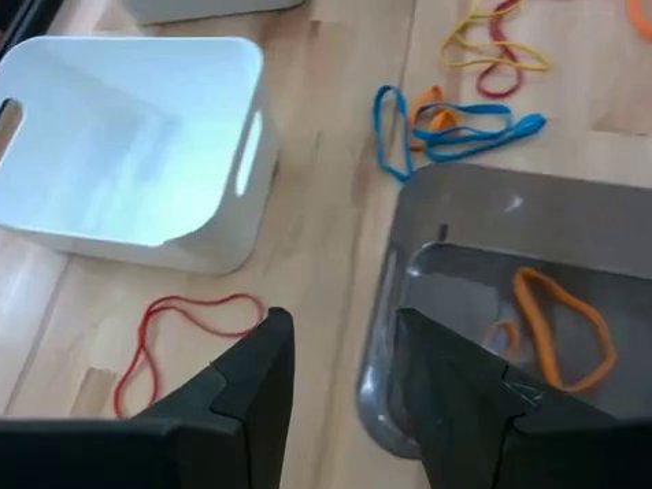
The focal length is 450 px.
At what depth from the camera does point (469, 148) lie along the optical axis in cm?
31.5

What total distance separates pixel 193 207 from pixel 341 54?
0.577 ft

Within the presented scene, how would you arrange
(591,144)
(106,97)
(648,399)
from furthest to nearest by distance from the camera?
1. (106,97)
2. (591,144)
3. (648,399)

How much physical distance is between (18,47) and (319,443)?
1.104 ft

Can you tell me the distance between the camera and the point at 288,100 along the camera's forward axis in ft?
1.17

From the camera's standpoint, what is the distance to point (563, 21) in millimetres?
350

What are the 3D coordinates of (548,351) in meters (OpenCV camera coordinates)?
(0.125, 0.060, 0.253)

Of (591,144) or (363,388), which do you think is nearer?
(363,388)

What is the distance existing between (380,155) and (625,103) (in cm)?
17.1

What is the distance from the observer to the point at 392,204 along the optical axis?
308mm

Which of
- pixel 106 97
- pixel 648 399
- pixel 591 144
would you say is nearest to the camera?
pixel 648 399

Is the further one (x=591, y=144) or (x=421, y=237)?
(x=591, y=144)

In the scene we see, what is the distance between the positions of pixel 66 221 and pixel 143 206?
0.209 feet

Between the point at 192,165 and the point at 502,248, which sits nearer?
the point at 502,248

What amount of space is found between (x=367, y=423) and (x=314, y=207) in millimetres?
146

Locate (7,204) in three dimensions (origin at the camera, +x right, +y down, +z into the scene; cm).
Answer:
(-22.9, -2.9, 30.6)

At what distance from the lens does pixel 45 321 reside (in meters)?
0.31

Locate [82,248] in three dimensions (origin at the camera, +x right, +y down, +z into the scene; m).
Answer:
(-0.168, 0.003, 0.298)

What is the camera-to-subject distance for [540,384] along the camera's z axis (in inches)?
2.71

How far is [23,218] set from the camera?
0.32 meters

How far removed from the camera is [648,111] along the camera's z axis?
30.9 cm

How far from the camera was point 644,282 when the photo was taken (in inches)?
10.45

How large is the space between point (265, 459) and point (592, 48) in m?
0.38
